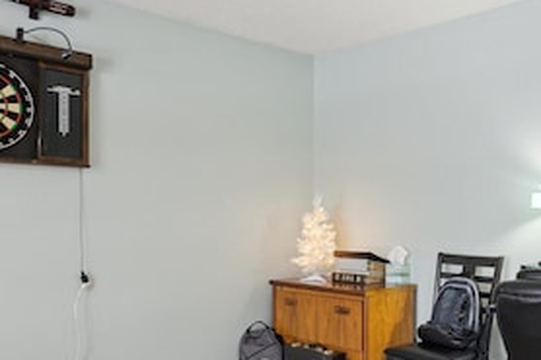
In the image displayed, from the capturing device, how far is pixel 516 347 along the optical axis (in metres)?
2.19

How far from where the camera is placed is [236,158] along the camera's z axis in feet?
14.7

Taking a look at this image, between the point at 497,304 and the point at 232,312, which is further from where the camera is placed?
the point at 232,312

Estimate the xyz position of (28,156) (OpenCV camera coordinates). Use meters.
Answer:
(-1.31, -0.11, 3.57)

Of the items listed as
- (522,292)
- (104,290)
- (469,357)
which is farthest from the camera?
(104,290)

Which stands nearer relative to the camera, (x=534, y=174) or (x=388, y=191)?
(x=534, y=174)

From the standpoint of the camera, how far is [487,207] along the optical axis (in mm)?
3701

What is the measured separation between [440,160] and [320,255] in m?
1.16

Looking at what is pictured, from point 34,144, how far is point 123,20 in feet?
3.30

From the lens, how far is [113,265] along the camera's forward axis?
388cm

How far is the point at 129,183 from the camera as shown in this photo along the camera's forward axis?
157 inches

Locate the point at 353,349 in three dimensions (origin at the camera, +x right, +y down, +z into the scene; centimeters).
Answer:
(54, 110, 378)

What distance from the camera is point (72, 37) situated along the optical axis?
384 centimetres

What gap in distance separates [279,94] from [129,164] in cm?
139

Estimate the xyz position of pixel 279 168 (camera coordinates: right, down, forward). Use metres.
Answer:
(0.09, -0.08, 4.76)

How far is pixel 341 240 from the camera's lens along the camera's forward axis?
15.3 feet

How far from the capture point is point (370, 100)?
453cm

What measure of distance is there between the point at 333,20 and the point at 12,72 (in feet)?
6.45

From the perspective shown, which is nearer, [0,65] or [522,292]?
[522,292]

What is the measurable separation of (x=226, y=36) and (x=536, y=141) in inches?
91.1

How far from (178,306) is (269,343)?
2.25 ft

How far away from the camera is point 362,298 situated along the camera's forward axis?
372 centimetres

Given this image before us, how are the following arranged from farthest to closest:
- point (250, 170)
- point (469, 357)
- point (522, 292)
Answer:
point (250, 170), point (469, 357), point (522, 292)
